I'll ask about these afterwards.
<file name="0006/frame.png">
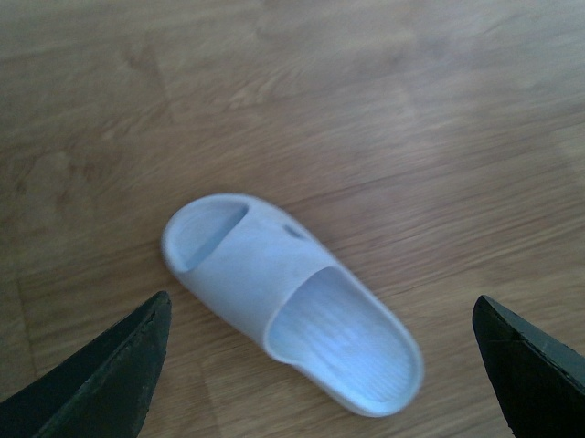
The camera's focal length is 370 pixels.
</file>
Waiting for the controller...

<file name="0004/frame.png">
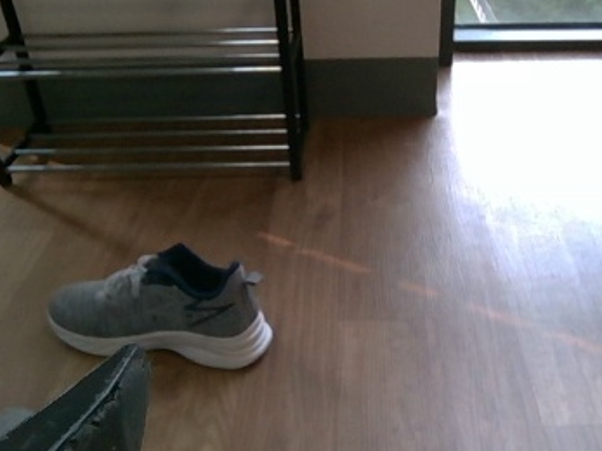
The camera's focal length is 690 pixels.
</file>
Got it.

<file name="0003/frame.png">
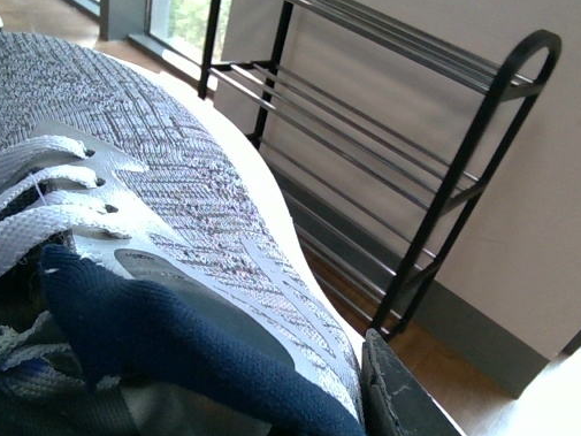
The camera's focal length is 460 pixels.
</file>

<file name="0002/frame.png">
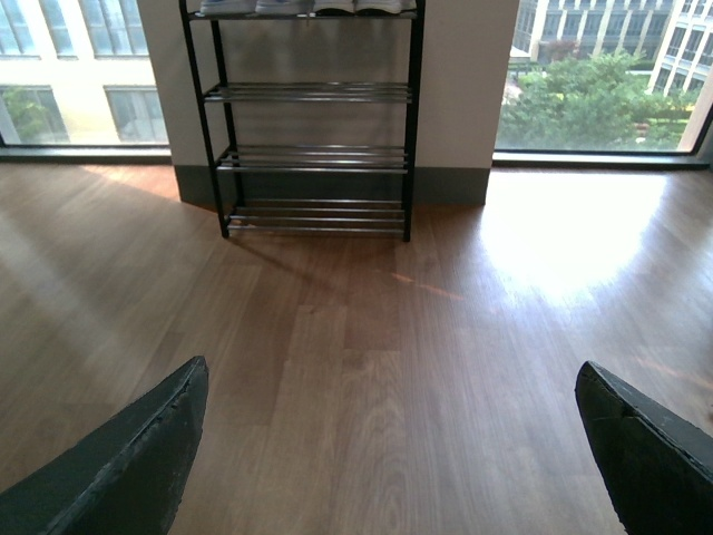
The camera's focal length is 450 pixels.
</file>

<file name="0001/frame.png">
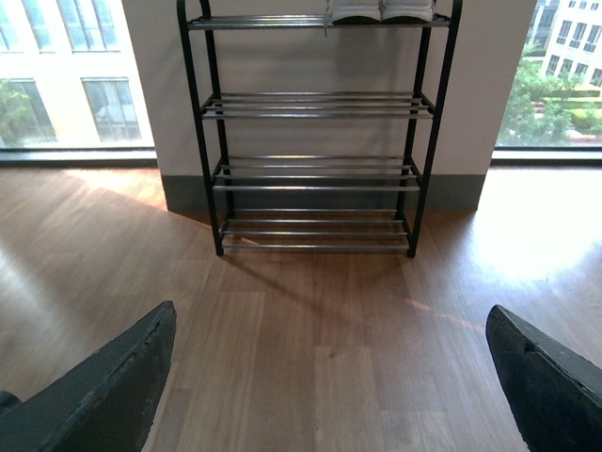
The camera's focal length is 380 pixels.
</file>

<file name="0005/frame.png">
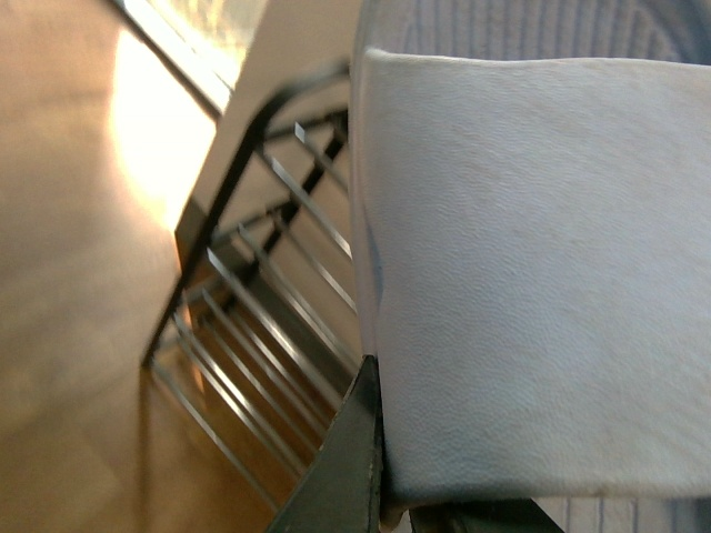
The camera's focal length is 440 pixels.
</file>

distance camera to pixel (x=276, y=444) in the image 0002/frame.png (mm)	682
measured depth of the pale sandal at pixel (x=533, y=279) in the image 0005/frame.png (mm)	68
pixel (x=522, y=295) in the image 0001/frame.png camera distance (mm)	843
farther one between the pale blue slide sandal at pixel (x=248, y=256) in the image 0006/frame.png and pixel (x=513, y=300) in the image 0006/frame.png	pixel (x=513, y=300) in the image 0006/frame.png
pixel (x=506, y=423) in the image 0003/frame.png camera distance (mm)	782
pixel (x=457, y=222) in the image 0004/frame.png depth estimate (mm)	1011
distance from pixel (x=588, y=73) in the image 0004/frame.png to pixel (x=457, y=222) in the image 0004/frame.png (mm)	661
